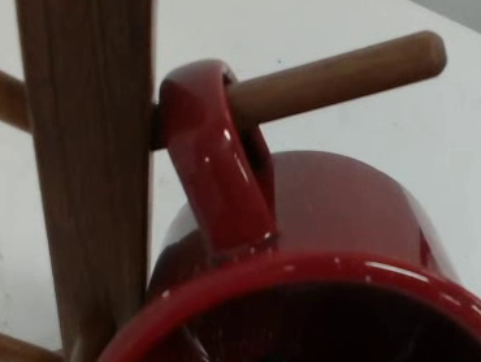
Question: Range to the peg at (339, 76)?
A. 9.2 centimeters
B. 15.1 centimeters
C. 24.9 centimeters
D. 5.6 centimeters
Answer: B

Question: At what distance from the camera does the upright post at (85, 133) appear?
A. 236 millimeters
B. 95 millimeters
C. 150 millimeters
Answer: C

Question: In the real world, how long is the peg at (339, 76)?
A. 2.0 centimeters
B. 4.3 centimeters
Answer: B

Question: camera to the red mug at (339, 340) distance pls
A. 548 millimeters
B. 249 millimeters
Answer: B

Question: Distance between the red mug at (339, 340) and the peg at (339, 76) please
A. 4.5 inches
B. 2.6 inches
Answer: A

